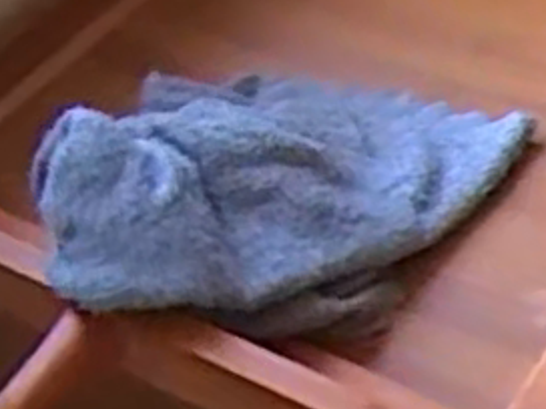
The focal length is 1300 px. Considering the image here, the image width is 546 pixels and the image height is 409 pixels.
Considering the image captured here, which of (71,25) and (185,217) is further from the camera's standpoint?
(71,25)

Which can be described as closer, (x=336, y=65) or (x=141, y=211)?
(x=141, y=211)

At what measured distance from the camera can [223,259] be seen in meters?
0.403

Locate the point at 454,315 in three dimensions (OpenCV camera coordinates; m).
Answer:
(0.060, 0.037, 0.431)

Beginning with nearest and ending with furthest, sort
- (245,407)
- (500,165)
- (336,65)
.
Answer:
(245,407) < (500,165) < (336,65)

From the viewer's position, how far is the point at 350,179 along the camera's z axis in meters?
0.458

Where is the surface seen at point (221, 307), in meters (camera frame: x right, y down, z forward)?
(-0.016, 0.032, 0.400)

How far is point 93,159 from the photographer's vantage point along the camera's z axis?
1.334ft

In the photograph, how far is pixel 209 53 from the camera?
0.537m

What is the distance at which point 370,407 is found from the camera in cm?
36.7

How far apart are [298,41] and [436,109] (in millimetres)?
72

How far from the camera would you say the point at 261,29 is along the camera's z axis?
1.809 ft

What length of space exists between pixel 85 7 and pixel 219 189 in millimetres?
168

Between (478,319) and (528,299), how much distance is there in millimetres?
20

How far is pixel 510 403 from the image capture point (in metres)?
0.402

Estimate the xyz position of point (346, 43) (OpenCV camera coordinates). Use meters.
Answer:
(0.031, -0.068, 0.550)

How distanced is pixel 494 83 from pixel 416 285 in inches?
4.68

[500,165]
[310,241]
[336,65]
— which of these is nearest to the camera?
[310,241]

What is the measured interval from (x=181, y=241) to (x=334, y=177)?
7.5cm

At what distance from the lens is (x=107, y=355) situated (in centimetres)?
40.4

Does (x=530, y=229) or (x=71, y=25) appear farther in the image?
(x=71, y=25)

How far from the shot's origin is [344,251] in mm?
427

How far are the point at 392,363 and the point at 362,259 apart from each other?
1.46 inches
